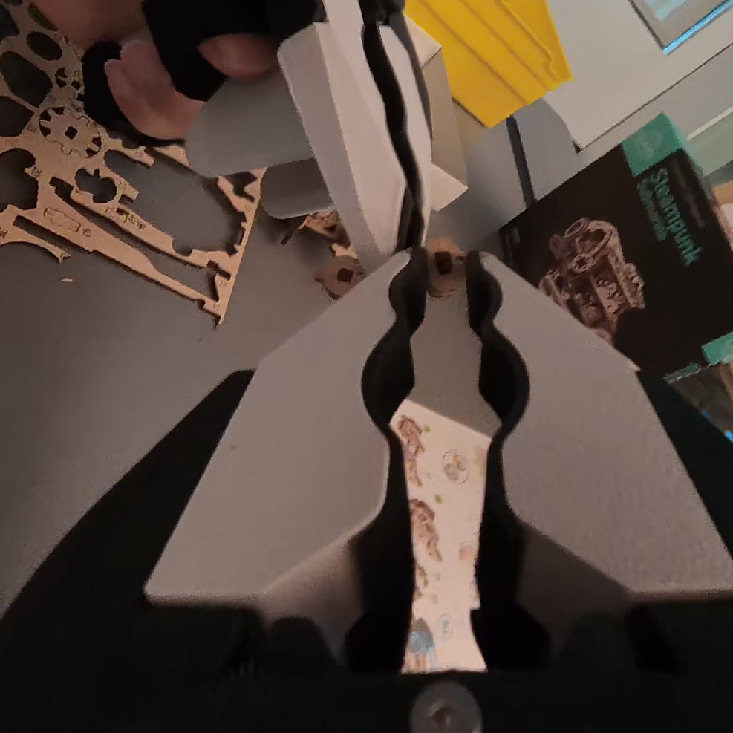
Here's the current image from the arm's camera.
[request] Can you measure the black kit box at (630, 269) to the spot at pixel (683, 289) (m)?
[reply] Close to 0.045 m.
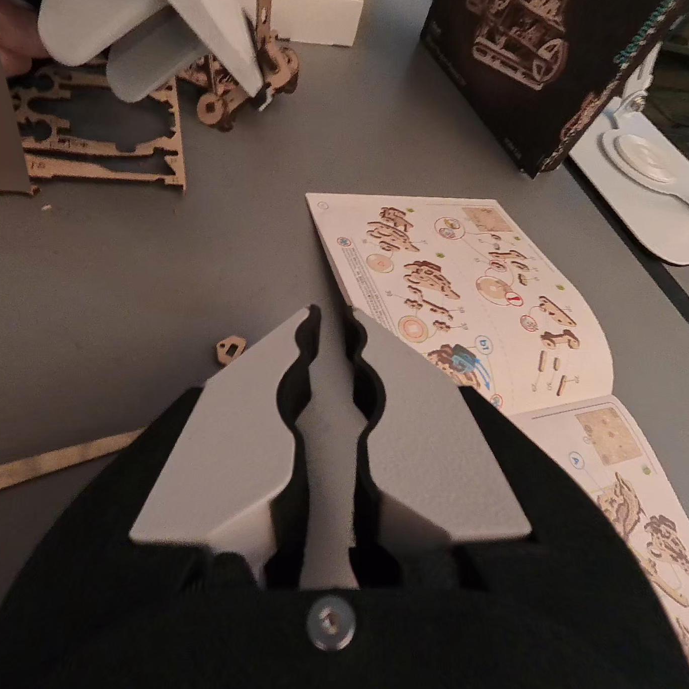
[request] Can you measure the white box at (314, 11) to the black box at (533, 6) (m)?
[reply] Close to 0.158 m.
